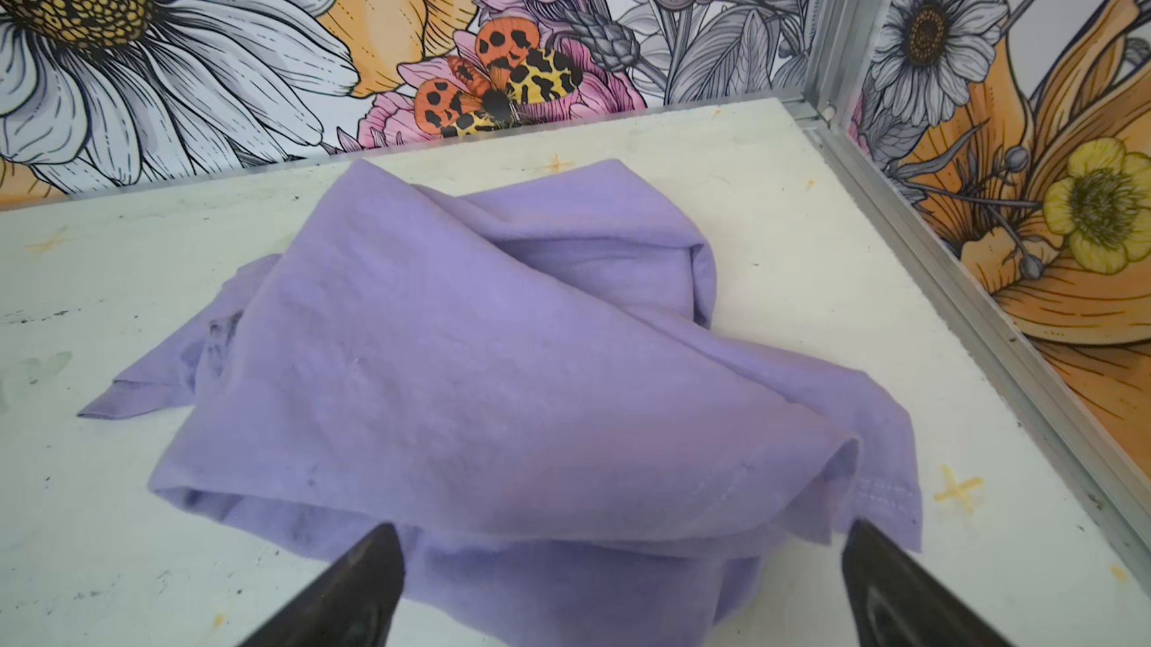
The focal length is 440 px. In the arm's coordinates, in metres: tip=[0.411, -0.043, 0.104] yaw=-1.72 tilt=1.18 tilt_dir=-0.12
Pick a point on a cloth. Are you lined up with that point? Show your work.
Cloth: pixel (514, 354)
Where the gripper would land if lowered vertically: (630, 595)
Offset right in the picture: about -0.041 m
Offset up in the picture: about 0.068 m
Picture right, in the arm's axes = (cos(yaw), sin(yaw)) = (cos(-1.72), sin(-1.72)) = (-0.149, -0.989)
Picture up, in the arm's axes = (-sin(yaw), cos(yaw)) = (0.989, -0.149)
Move = offset right * picture right + offset up * picture up = -0.041 * (-0.149, -0.989) + 0.068 * (0.989, -0.149) = (0.073, 0.030) m
Goal = tip + move = (0.411, -0.043) + (0.073, 0.030) = (0.484, -0.013) m
Length of the move = sqrt(0.073^2 + 0.030^2) = 0.079 m
Lined up (within 0.02 m)? 0.079 >= 0.02, so no
